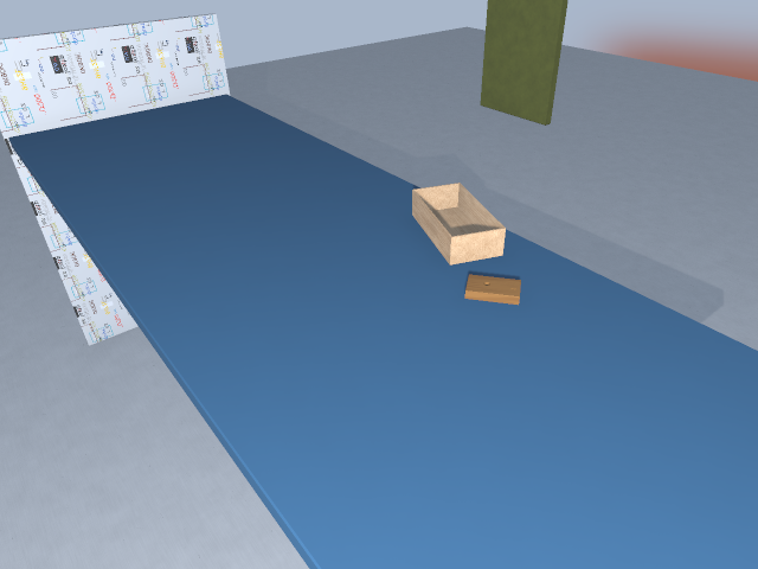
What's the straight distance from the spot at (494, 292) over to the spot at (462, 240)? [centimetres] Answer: around 11.6 centimetres
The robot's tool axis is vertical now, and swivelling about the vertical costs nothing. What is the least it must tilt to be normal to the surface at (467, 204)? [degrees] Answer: around 89 deg
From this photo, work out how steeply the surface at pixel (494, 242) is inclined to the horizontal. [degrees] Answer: around 90 deg
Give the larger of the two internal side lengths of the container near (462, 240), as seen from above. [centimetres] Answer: around 18.7 centimetres
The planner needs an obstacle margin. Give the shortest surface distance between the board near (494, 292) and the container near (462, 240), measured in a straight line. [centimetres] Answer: around 5.5 centimetres
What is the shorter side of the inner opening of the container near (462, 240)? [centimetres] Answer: around 9.1 centimetres
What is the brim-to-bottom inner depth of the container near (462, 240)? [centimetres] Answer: around 4.9 centimetres
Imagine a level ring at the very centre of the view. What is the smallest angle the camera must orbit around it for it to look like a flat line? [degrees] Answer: around 34 deg
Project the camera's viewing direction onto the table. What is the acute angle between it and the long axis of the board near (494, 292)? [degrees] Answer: around 75 deg
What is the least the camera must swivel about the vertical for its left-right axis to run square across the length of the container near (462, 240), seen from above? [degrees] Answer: around 15 deg
